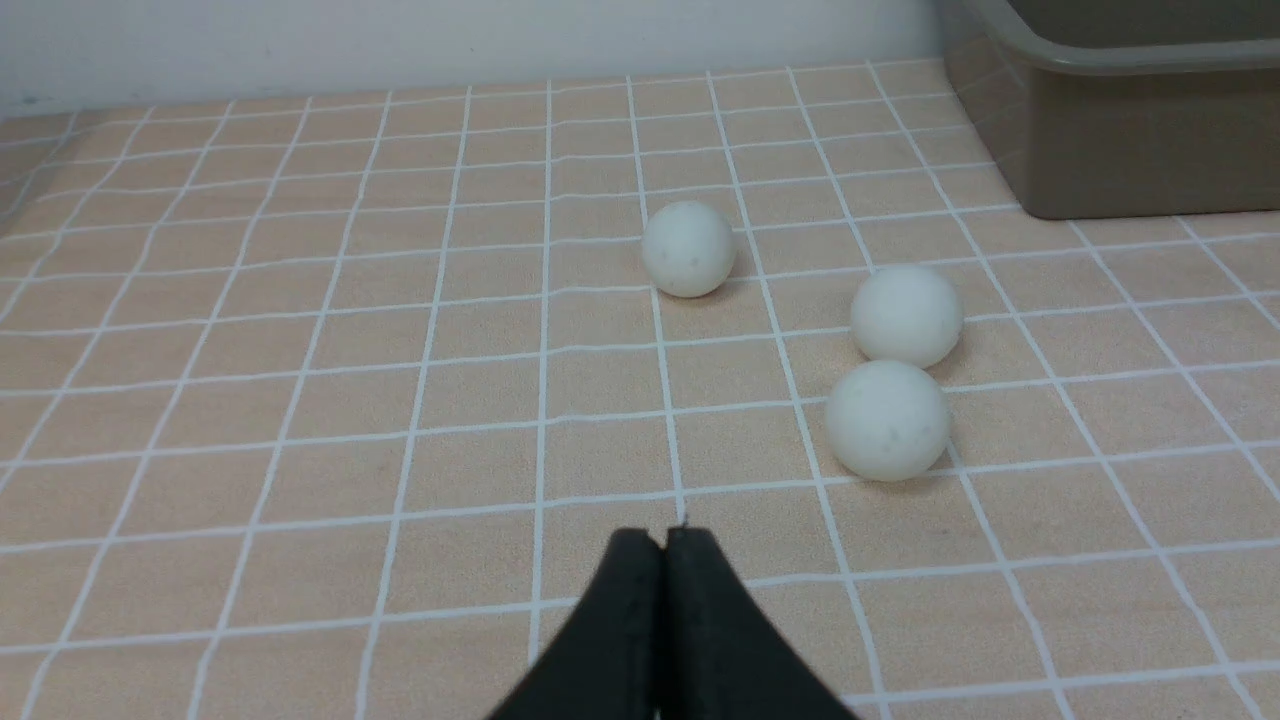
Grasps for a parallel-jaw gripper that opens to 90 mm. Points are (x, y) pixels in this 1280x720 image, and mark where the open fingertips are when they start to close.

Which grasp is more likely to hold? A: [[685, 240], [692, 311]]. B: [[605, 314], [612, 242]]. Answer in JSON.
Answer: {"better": "A", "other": "misses"}

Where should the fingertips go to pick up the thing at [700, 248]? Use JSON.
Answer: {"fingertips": [[633, 245], [741, 300]]}

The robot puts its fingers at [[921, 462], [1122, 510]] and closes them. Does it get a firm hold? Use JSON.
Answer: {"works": false, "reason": "finger_hits_object"}

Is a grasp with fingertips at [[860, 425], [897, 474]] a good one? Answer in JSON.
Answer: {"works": false, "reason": "too_narrow"}

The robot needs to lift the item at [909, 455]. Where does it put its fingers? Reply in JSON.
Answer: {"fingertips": [[789, 429], [974, 473]]}

